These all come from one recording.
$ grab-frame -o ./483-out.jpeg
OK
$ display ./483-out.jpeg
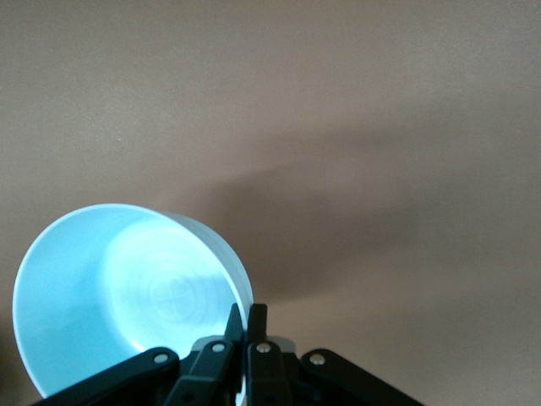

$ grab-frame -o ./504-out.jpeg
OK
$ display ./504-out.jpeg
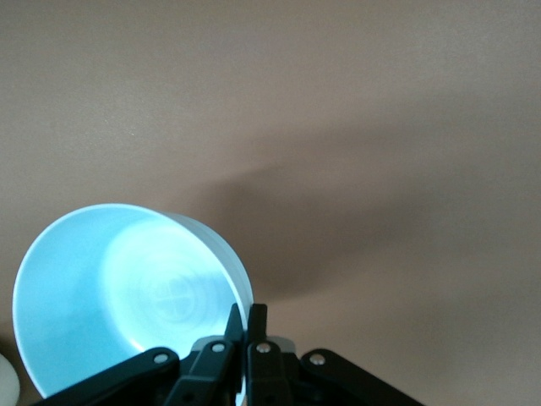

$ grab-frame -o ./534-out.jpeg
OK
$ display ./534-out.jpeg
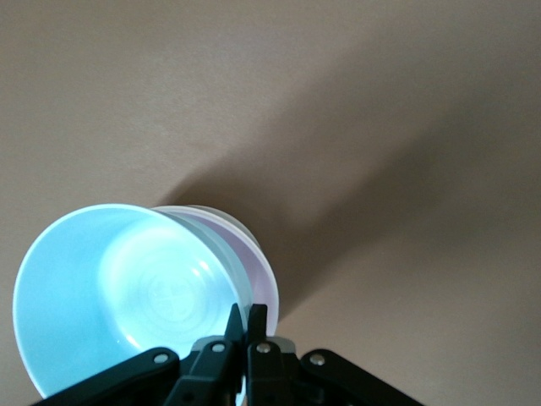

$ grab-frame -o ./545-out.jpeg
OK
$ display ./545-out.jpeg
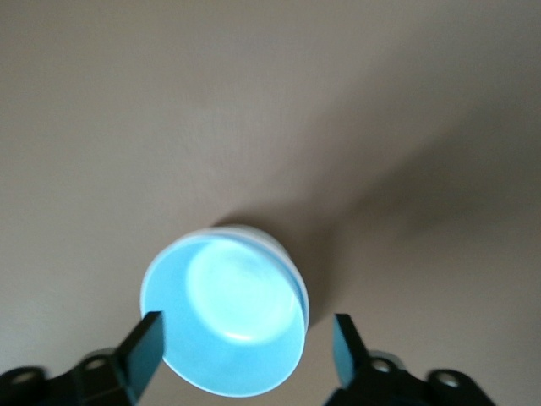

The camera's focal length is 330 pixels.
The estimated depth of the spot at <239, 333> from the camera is 27.5 cm.
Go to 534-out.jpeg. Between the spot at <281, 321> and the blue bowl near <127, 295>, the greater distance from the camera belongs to the spot at <281, 321>.
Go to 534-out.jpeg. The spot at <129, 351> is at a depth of 19.3 cm.
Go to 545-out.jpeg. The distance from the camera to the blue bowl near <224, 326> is 27.6 cm.
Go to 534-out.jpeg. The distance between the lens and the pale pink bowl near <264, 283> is 22.6 cm.
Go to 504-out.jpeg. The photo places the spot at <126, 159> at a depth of 27.6 cm.
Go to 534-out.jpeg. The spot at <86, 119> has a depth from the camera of 22.3 cm.
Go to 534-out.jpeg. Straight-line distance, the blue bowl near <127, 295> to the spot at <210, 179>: 9.0 cm.
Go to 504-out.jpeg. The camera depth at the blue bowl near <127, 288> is 18.3 cm.
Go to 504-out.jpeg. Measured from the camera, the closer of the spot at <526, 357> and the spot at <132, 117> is the spot at <132, 117>.
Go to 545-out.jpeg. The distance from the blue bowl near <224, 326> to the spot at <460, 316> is 19.4 cm.
